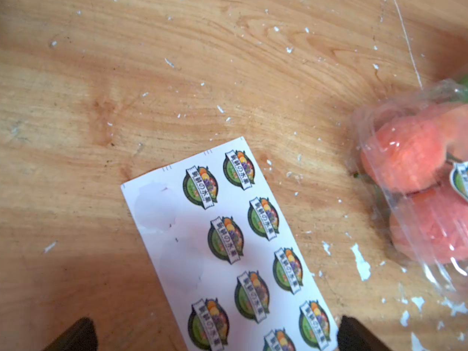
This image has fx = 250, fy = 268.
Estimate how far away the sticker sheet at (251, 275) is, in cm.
13.2
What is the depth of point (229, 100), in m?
0.15
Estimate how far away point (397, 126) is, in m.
0.14
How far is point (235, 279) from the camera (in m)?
0.13
